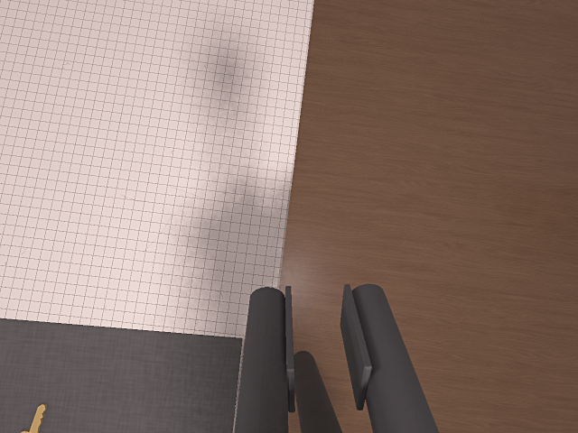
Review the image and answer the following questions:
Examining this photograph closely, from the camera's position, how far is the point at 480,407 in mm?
1132

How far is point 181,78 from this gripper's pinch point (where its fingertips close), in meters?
0.30

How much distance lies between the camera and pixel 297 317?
1.14m

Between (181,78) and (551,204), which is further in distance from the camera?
(551,204)

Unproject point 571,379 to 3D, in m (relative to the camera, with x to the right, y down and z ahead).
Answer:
(1.072, 0.619, 1.160)

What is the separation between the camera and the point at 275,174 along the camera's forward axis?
12.25 inches

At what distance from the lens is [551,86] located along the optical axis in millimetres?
1306

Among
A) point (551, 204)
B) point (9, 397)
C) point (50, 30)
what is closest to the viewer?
point (9, 397)

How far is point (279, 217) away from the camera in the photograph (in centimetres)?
30.6

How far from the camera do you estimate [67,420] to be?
10.75 inches

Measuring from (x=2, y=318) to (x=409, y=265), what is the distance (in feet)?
3.82

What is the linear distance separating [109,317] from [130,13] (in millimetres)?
313

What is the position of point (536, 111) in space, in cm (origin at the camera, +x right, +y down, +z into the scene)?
(104.6, -44.4, 128.8)

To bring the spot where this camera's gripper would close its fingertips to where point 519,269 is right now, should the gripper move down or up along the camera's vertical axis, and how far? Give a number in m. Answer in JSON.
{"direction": "down", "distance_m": 0.175}

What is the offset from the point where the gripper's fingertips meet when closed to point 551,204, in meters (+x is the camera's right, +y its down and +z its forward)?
(1.056, -0.082, 1.130)

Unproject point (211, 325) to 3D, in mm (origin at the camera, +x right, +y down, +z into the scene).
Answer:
(-73, 104, 290)

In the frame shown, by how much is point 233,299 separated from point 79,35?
0.32 meters

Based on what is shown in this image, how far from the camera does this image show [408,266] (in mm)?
1182

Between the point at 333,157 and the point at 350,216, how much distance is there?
244 mm

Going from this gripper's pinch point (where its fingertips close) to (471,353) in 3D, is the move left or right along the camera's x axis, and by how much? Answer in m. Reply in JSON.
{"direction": "right", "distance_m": 0.681}

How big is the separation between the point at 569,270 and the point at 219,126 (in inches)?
59.70

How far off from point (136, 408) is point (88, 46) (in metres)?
0.36

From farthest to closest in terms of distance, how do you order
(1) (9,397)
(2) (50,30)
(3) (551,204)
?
(3) (551,204)
(2) (50,30)
(1) (9,397)

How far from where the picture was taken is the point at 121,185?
302 millimetres

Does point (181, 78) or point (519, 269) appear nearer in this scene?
point (181, 78)

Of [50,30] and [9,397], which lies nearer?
[9,397]

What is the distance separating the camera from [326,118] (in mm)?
1238
